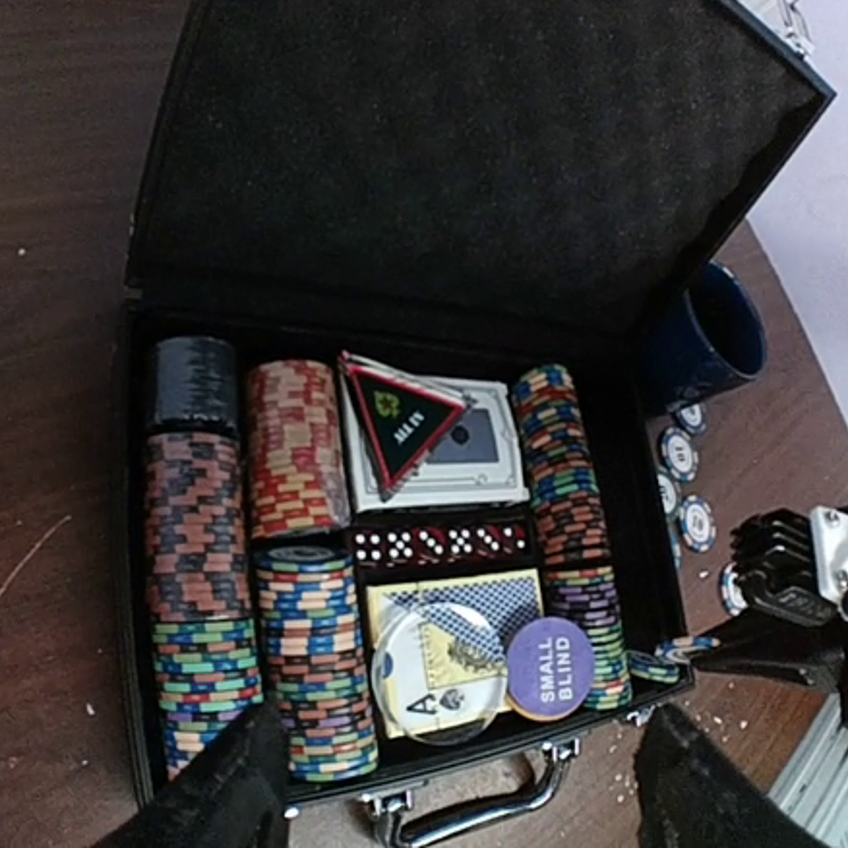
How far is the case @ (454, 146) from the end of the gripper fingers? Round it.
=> Around 23 cm, I'd say.
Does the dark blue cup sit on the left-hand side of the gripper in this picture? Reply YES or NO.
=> NO
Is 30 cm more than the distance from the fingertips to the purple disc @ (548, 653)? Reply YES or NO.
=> YES
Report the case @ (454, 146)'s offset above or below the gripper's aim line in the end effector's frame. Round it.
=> Move the gripper 8 cm up.
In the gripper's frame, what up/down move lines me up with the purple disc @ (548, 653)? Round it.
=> The gripper should go 13 cm down.
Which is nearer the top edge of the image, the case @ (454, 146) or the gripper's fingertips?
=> The case @ (454, 146) is nearer the top of the image than the gripper's fingertips.
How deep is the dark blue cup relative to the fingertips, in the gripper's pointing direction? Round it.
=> The dark blue cup is 28 cm ahead.
